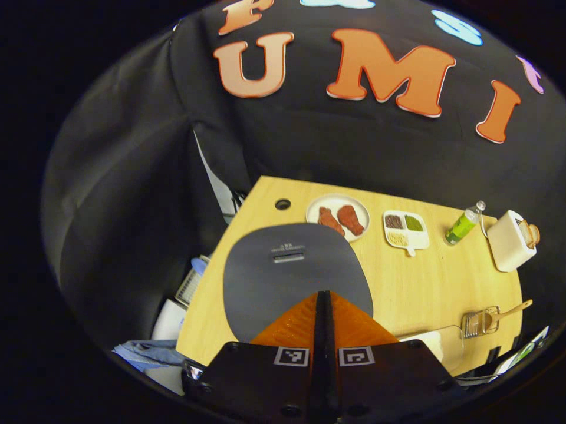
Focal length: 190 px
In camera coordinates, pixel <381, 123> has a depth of 0.45 m.
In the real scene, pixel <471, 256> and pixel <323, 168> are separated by 0.70 m, point to point.
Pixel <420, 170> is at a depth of 0.49 m.
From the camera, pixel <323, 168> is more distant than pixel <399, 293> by 0.31 m.
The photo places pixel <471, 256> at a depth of 0.40 m.
